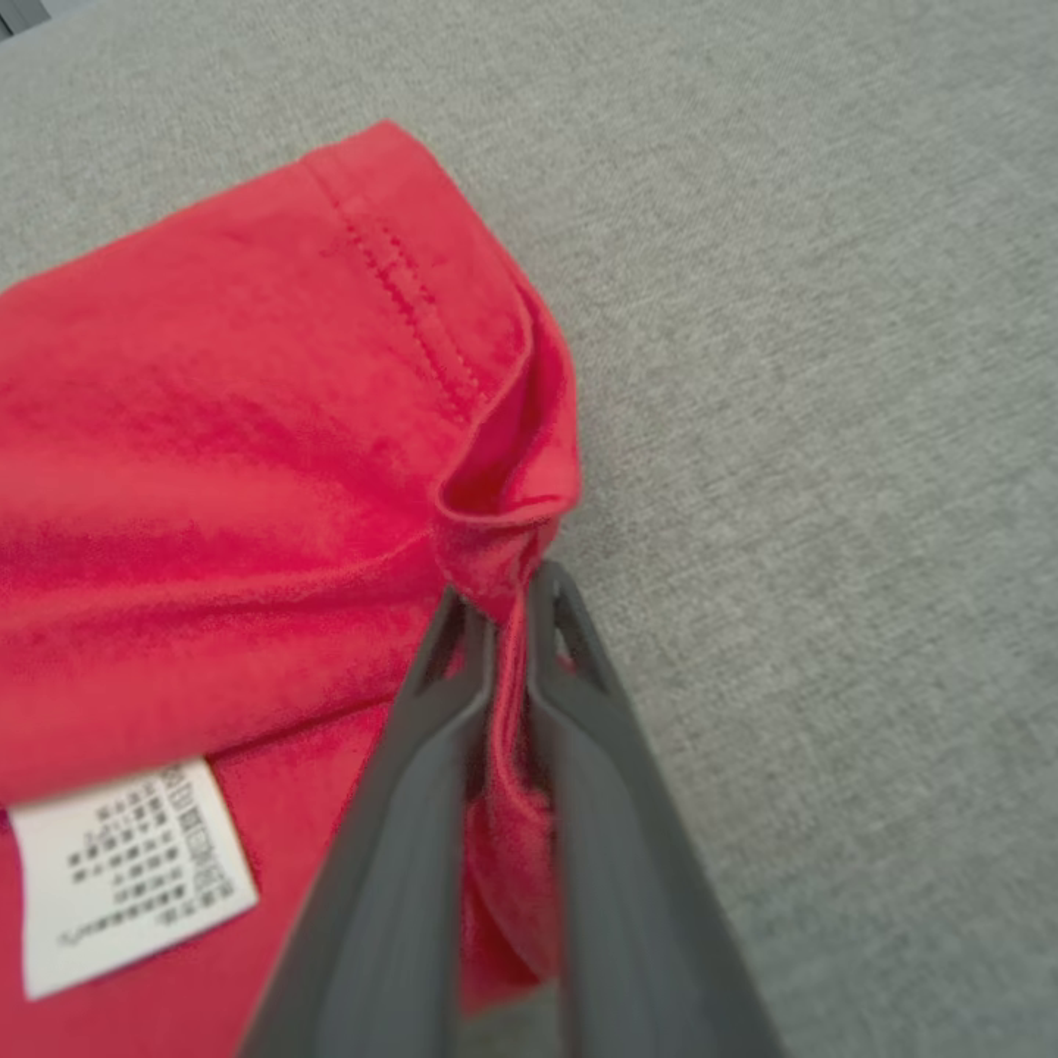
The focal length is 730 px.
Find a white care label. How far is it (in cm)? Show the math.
Pixel: (130, 873)
Opposite edges: (23, 905), (237, 833)
Size in the image = √((237 − 23)² + (905 − 833)²) = 226 px
True size ≈ 3.1 cm
Distance = focal length × true size ÷ size in the image = 730 × 3.1 ÷ 226 = 10.0 cm
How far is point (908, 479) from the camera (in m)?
0.108
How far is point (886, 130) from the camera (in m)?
0.142
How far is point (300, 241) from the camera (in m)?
0.126
